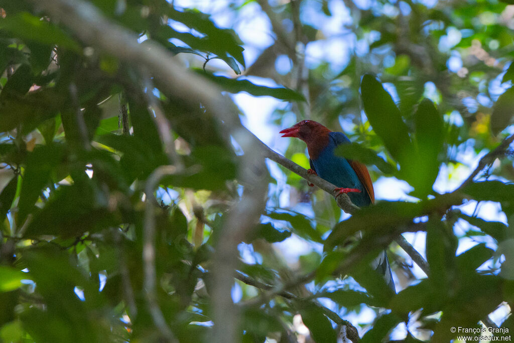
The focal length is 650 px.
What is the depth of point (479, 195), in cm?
75.8
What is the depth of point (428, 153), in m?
0.760
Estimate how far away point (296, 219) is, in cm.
79.4
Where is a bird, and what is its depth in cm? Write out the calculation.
Location: (340, 174)
Edges: (307, 120), (393, 290)
Size in pixels = sqrt((393 - 307)^2 + (290 - 120)^2) = 191 px
Physical size ≈ 40.0 cm
Depth = focal length * physical size / size in pixels = 650 * 40.0 / 191 = 136.1 cm
